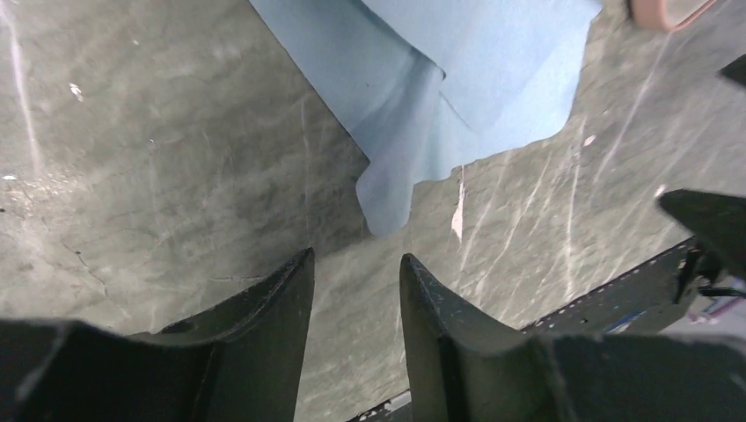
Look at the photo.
is the light-blue cloth at (443, 76) left of the jaws
nope
tcp to the light-blue cloth at (443, 76) along the approach axis, how far
Give it in centimetres.
5.2
